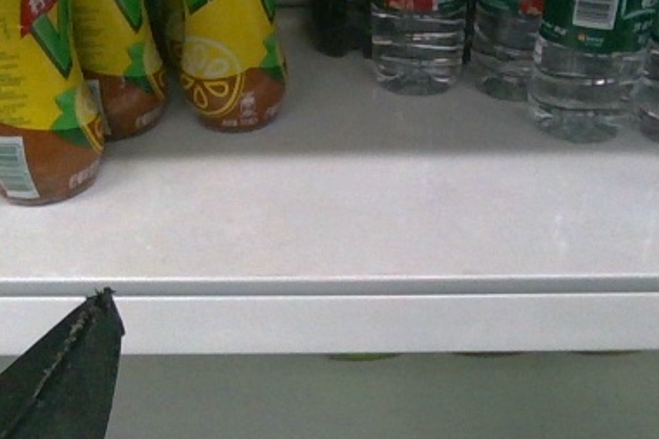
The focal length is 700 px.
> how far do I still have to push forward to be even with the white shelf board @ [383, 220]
22.0cm
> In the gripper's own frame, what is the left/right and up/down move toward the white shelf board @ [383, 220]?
1.6cm to the right, 13.7cm down
